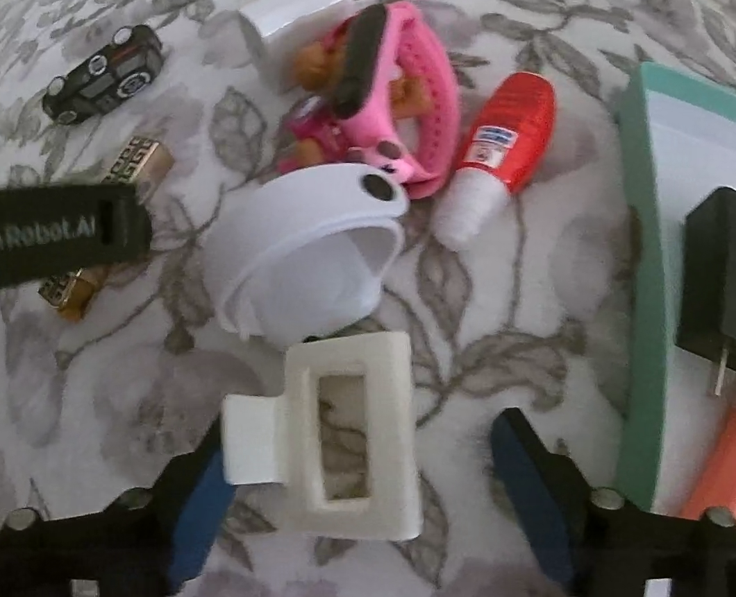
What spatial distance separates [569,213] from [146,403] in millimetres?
164

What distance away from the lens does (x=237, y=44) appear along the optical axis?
18.7 centimetres

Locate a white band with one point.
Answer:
(305, 248)

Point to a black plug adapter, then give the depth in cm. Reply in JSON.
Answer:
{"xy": [735, 283], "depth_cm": 9.3}

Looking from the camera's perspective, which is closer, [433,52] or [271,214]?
[271,214]

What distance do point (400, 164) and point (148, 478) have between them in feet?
0.440

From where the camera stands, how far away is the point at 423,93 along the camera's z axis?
0.121 meters

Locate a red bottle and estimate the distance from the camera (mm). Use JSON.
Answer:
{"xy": [507, 138], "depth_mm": 128}

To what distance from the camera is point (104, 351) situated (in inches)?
5.60

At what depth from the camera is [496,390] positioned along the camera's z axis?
12.4cm

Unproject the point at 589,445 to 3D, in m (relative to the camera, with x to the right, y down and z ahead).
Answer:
(0.069, 0.045, 0.114)

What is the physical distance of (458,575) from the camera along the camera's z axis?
107mm

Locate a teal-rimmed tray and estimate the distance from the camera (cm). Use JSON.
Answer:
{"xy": [639, 297], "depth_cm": 11.8}

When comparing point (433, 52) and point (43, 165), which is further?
point (43, 165)

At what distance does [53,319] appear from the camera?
15.0 centimetres

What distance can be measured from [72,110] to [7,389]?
146 millimetres

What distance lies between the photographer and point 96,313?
148mm

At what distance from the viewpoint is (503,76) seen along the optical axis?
15.9 cm

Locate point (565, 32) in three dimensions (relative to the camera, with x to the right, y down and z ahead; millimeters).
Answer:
(98, -133, 167)

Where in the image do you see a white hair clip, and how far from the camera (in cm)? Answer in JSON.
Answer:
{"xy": [341, 435], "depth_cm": 12.5}

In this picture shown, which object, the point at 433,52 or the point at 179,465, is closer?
the point at 179,465

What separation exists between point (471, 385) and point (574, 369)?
0.111ft
